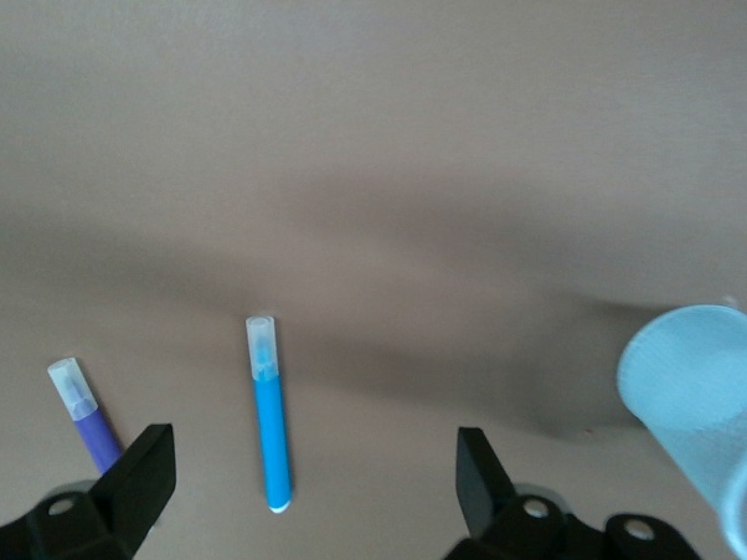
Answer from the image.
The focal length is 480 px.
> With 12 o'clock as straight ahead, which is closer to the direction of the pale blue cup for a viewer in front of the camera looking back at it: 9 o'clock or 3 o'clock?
9 o'clock
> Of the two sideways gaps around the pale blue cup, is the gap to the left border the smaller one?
no
